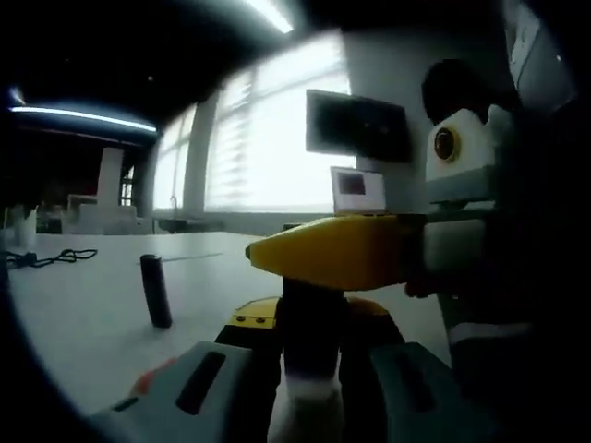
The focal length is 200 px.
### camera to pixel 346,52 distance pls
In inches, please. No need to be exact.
That's 50 inches.

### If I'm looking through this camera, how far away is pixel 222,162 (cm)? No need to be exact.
Maybe 201 centimetres.

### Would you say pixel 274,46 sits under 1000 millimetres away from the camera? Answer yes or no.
No

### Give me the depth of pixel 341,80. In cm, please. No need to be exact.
Approximately 133 centimetres.

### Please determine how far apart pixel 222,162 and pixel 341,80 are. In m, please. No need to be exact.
Somewhere around 1.49 metres.

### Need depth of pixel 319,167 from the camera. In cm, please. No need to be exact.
Looks like 142 centimetres.

